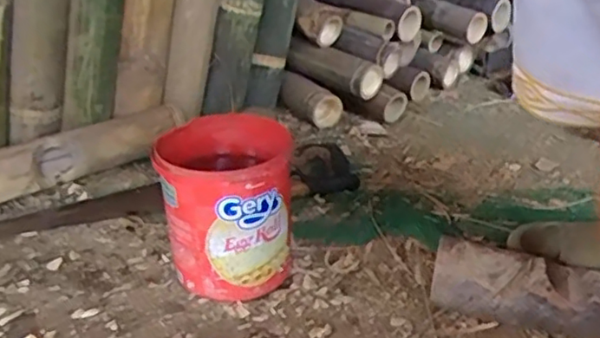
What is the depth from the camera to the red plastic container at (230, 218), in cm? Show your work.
Edges: (227, 112), (227, 301)
True size across the line of sight ≈ 20.3 cm
Apparent size = 301 − 112 = 189 px
Focal length ≈ 630 px
Distance from the camera = focal length × true size ÷ apparent size = 630 × 20.3 ÷ 189 = 67.7 cm
